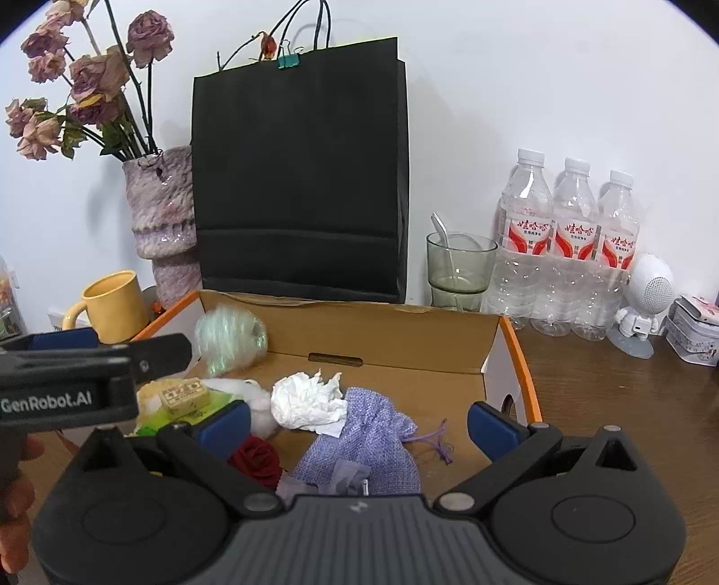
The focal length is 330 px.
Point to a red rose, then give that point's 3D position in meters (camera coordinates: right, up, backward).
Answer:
[256, 457], at (-0.067, -0.086, -0.196)

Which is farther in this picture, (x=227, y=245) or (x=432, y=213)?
(x=432, y=213)

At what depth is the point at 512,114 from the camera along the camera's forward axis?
320 mm

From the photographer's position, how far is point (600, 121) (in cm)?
28.4

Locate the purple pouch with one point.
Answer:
(364, 439)

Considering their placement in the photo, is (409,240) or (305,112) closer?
(305,112)

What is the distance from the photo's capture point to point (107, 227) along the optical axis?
1.850 ft

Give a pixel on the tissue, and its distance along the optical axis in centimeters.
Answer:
(310,401), 24.4 centimeters

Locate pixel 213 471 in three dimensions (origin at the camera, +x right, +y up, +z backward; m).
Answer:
(-0.033, -0.033, -0.064)

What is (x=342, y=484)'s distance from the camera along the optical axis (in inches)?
8.00

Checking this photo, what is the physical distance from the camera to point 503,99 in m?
0.31

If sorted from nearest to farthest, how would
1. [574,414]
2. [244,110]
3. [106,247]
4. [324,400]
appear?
[324,400] → [574,414] → [244,110] → [106,247]

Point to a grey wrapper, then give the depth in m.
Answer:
[342, 479], 0.206 m

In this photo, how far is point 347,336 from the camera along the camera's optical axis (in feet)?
1.11

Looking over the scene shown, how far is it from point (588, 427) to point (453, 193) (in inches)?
12.48

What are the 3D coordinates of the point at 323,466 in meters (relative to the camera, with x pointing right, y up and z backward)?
(-0.026, -0.099, -0.219)

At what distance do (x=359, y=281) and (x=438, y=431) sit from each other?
0.577 ft

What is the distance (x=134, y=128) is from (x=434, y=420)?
1.634 ft

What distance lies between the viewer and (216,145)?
12.62 inches

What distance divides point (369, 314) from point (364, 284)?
0.05m

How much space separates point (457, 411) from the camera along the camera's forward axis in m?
0.29

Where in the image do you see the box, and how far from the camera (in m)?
[517, 357], 0.235 m
